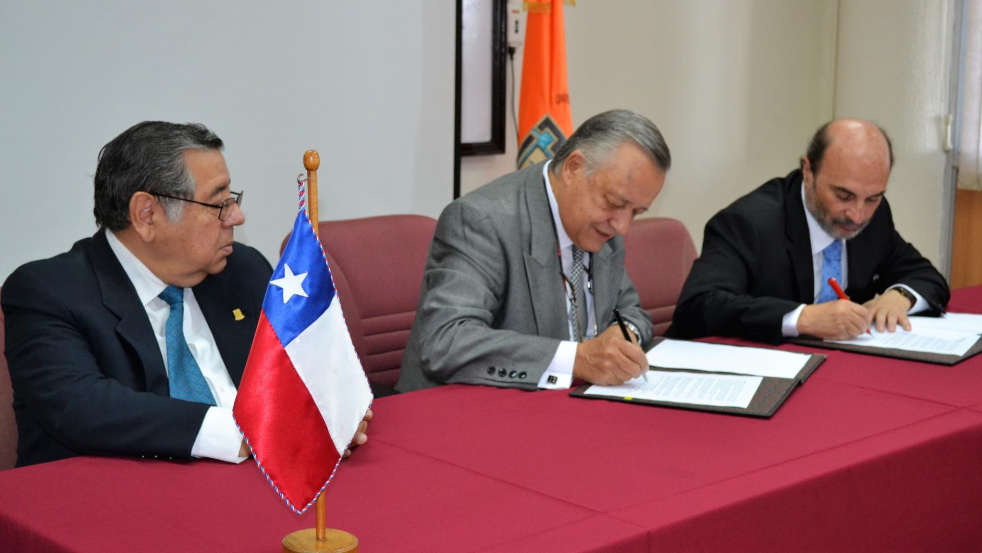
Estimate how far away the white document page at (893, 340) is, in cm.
267.4
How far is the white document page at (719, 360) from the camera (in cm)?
243.2
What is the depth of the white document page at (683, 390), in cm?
215.6
